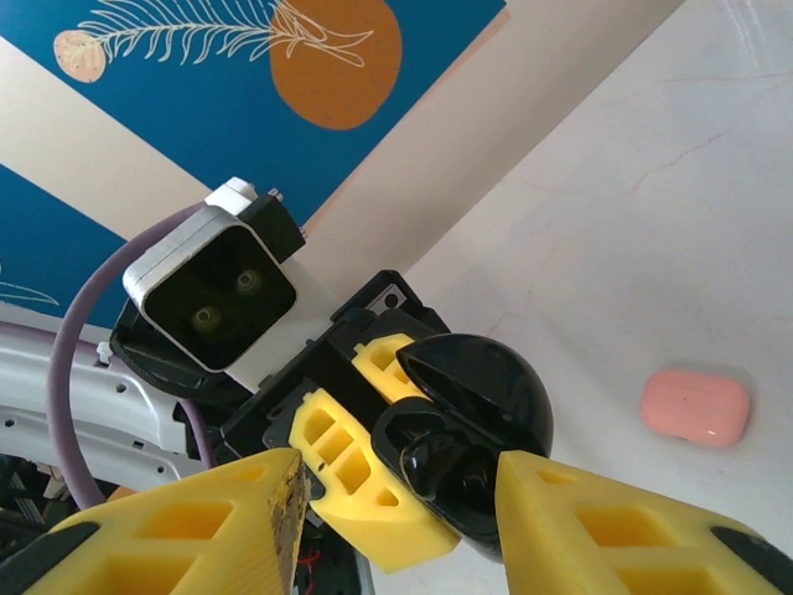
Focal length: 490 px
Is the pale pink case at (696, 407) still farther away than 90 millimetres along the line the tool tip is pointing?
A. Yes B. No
A.
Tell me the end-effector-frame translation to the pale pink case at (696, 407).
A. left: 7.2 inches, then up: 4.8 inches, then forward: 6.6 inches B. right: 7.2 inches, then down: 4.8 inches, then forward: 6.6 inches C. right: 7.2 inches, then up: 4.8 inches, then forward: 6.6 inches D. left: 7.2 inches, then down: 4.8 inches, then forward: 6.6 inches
B.
